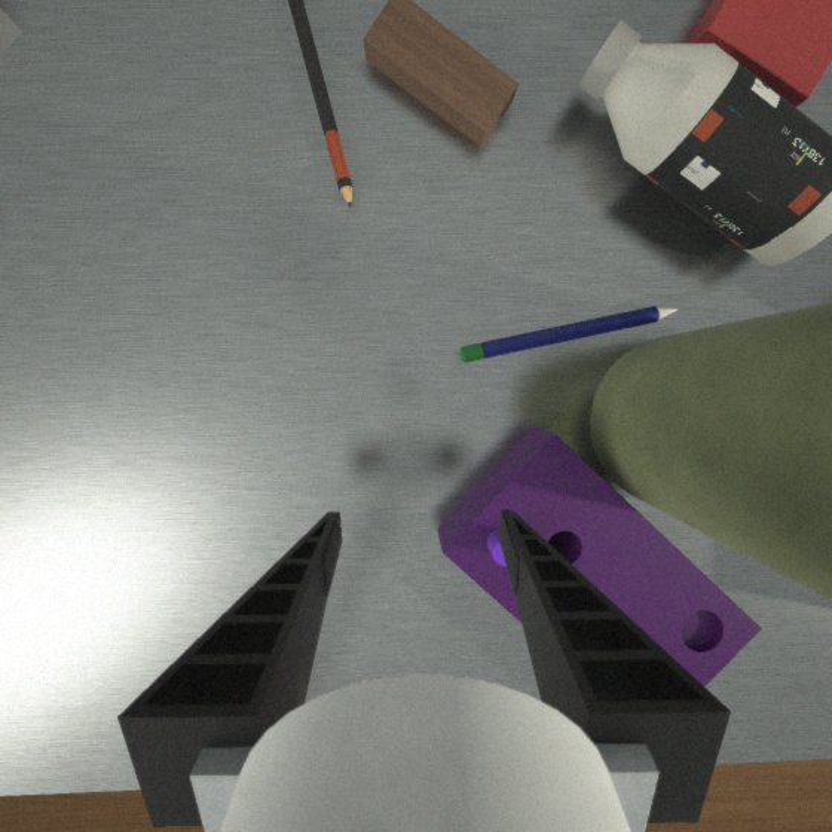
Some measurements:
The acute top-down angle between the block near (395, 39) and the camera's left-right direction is 35°.
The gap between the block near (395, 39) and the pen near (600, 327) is 110 mm.
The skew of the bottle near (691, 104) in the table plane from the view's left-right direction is 35°.
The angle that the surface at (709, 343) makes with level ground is 89°.
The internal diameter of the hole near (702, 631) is 24 mm.
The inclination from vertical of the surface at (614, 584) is 90°.
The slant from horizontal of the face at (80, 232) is 0°.
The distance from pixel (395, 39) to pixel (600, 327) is 190 mm.
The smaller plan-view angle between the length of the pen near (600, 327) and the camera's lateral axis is 12°.
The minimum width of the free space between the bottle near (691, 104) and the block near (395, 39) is 31 mm.
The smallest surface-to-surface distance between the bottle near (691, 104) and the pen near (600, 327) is 44 mm.
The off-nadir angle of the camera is 4°.
